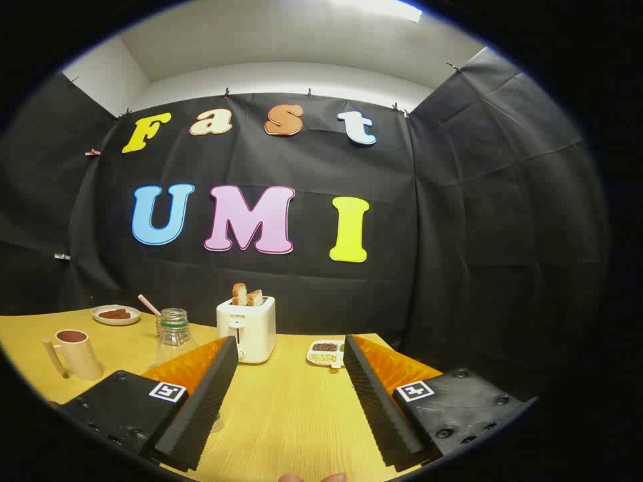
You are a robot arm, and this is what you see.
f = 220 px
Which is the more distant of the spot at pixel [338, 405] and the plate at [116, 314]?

the plate at [116, 314]

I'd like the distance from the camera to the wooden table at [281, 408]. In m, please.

about 0.262 meters

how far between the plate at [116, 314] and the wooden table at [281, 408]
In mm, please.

about 705 millimeters

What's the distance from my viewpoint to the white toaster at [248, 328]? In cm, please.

about 42.3 centimeters

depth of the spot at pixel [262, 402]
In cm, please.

about 27.3 centimeters

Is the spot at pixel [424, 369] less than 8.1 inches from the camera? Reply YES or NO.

YES

